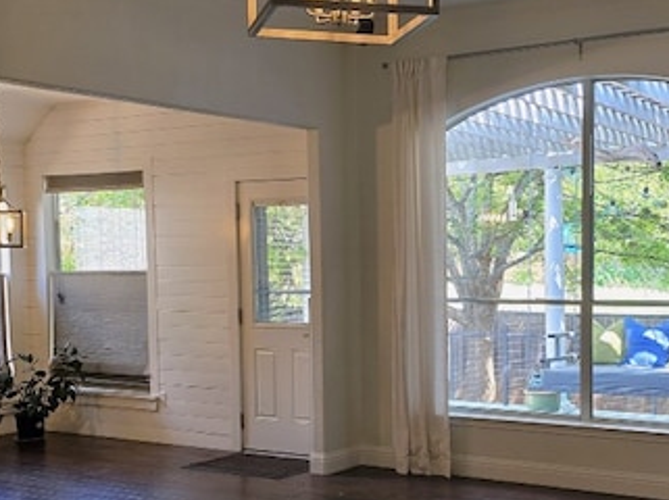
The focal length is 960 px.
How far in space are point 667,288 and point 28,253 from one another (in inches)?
226

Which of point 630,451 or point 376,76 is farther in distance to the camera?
point 376,76

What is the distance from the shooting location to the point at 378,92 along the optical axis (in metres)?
6.77

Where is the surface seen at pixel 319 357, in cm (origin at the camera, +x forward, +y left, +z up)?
(664, 10, -74)

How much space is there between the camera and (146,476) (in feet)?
22.2

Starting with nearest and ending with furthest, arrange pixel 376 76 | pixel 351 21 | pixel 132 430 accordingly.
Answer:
pixel 351 21 < pixel 376 76 < pixel 132 430

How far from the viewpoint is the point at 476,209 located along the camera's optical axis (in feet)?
21.1

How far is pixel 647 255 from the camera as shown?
570 cm

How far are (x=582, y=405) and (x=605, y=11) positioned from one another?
2.45 m

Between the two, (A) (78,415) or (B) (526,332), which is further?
(A) (78,415)

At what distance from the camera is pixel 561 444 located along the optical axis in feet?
19.4

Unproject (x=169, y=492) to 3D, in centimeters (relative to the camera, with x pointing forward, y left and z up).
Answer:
(622, 105, -156)

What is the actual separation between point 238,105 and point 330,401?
2.10 meters

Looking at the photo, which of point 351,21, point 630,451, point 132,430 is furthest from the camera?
point 132,430

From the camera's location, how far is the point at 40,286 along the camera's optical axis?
349 inches

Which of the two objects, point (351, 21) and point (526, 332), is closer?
point (351, 21)

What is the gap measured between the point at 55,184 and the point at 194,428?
8.41 feet

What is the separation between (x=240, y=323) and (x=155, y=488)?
5.26 feet

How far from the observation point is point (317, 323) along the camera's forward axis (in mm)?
6638

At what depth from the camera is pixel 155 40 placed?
5.54 metres

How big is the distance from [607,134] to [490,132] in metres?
0.82

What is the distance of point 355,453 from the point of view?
6.79 meters

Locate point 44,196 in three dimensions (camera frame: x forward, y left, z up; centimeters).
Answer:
(885, 252, 45)
